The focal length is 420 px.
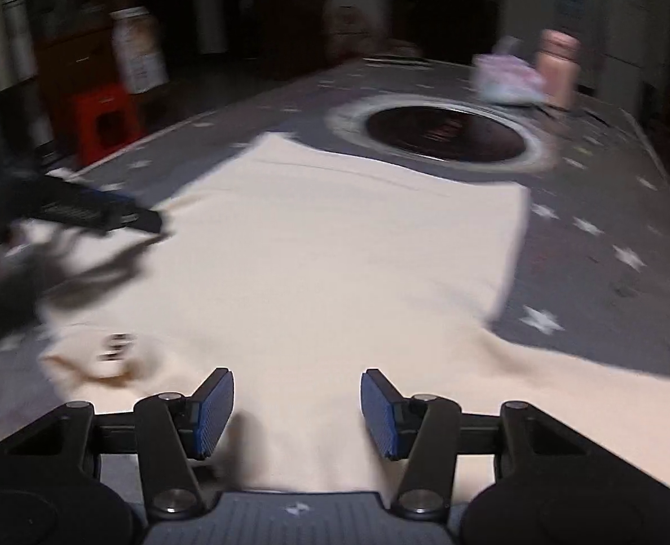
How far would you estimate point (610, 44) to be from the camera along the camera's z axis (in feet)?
9.955

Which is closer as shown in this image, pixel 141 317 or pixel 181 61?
pixel 141 317

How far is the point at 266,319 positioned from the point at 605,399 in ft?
0.659

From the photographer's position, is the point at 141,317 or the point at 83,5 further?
the point at 83,5

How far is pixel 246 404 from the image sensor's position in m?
0.191

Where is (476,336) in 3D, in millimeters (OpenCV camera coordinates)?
(79, 35, 222)

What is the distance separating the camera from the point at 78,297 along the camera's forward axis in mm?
254

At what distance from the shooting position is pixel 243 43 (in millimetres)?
4117

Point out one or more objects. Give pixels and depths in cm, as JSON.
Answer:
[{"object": "red stool", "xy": [102, 123], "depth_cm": 173.9}]

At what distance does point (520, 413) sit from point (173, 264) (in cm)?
25.3

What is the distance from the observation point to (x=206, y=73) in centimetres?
402.2

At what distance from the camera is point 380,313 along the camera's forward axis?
24.5 centimetres

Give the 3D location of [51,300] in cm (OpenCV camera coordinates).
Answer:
(-20.4, 2.0, 25.2)

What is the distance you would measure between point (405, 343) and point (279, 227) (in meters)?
0.143

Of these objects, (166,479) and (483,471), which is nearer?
(166,479)

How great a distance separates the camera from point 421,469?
67 millimetres

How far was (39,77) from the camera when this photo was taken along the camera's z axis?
1.514m

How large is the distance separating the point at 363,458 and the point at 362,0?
446.1 cm
